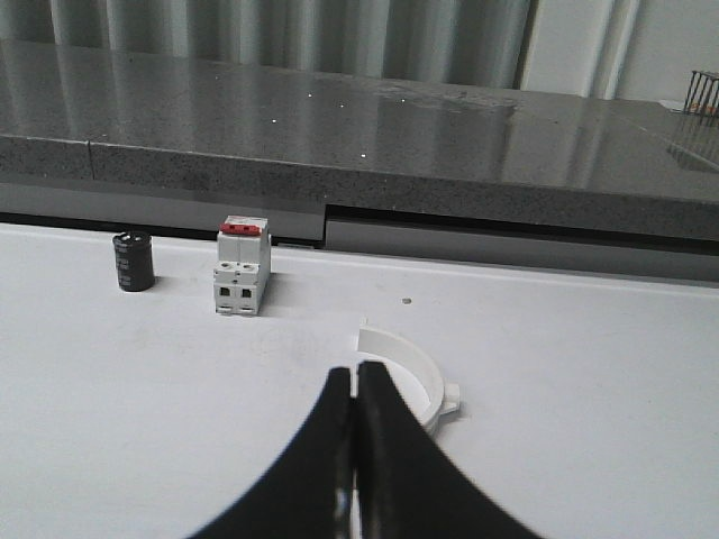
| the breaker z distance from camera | 45.4 centimetres |
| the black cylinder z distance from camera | 46.4 centimetres |
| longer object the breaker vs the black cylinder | The breaker |
